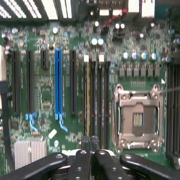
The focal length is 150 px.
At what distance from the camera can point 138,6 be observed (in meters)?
0.193

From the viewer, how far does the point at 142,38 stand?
217 mm

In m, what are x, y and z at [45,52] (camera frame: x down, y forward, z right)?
(-0.052, 0.203, -0.062)

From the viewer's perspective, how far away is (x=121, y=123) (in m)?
0.219

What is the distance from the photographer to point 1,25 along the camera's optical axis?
20.5cm

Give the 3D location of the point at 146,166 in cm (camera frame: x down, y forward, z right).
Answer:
(4.7, 9.0, 3.4)

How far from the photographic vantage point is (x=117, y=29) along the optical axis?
213 millimetres

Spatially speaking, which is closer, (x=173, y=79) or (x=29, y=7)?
(x=29, y=7)

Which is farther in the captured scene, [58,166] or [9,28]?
[9,28]

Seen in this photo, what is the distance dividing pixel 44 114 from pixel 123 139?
0.122 meters

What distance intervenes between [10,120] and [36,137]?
0.151 feet

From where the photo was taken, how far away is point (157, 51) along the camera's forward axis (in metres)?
0.224

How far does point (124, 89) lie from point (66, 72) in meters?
0.089

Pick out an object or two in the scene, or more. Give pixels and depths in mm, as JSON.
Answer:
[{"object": "empty processor socket", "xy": [137, 118], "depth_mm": 221}, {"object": "motherboard", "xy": [47, 93], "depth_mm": 212}]

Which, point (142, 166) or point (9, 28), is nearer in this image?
point (142, 166)

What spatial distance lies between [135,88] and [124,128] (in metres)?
0.060

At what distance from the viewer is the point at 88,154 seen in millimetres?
107

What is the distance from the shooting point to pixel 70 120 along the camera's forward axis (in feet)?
0.707
